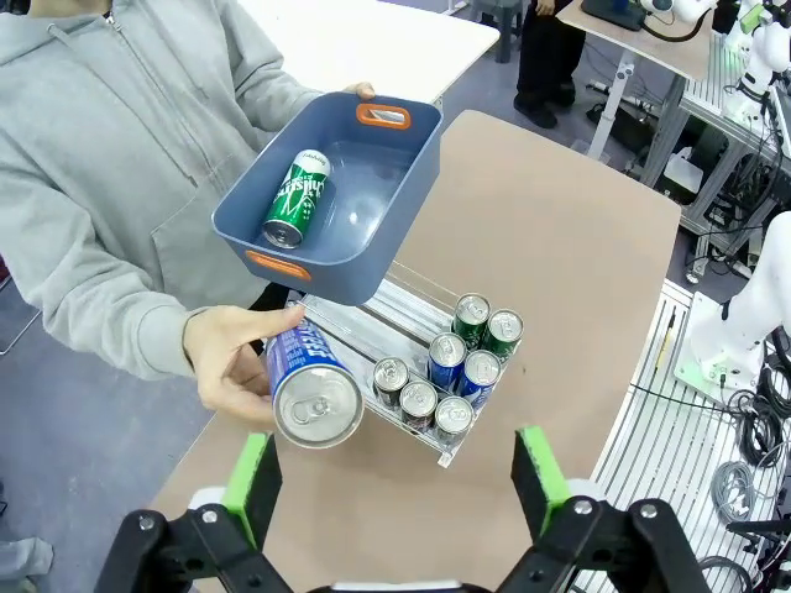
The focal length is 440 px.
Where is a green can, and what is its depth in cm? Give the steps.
Location: (298, 199)
Endpoints: (278, 190), (316, 207)
Span in pixels = sqrt((316 - 278)^2 + (207 - 190)^2) = 42 px
Actual span ≈ 5.5 cm
Depth = focal length * actual span / span in pixels = 440 * 5.5 / 42 = 57.6 cm
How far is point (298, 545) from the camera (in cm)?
61.5
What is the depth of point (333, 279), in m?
0.48
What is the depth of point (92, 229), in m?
0.47
